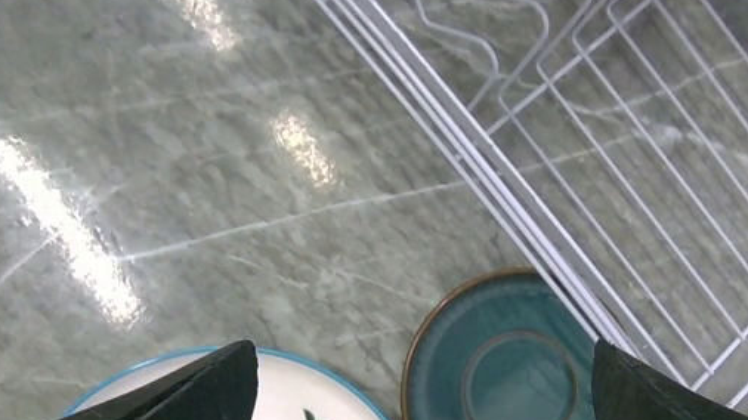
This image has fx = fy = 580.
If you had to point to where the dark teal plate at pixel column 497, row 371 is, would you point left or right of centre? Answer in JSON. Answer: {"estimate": "right"}
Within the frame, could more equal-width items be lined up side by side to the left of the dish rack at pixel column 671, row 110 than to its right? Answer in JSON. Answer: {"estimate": "yes"}
